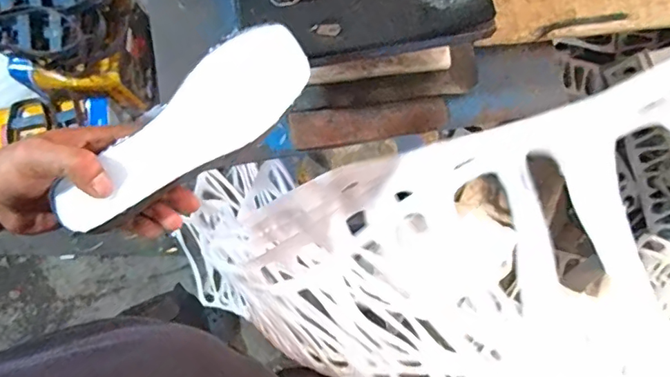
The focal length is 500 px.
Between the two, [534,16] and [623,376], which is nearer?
[534,16]

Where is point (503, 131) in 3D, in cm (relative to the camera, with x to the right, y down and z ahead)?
(14.6, -5.0, 43.3)

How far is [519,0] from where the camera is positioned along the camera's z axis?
24.41 inches

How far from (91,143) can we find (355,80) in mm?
309

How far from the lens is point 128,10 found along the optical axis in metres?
1.133

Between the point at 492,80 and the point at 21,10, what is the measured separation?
0.916m

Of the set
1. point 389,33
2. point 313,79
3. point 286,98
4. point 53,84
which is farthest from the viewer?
point 53,84

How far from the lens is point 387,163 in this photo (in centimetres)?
50.1

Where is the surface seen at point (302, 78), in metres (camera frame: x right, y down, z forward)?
(-0.025, -0.087, 0.393)

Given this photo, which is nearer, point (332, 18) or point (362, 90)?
point (332, 18)

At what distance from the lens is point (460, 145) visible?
1.500ft

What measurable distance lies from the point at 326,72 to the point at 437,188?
21.0 centimetres

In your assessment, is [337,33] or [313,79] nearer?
[337,33]

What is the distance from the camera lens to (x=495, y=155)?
1.425ft

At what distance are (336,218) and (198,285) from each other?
0.853 meters

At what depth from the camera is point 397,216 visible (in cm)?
48.4

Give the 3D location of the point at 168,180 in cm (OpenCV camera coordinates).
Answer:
(-12.6, -0.6, 37.6)

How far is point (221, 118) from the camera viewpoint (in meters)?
0.380

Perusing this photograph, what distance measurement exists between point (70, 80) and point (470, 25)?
99.0 cm

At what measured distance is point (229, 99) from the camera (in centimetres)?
38.2

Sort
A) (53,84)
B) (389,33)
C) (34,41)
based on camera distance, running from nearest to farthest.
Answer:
(389,33), (34,41), (53,84)

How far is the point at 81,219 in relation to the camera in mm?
369

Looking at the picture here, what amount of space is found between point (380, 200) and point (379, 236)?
3.8 centimetres
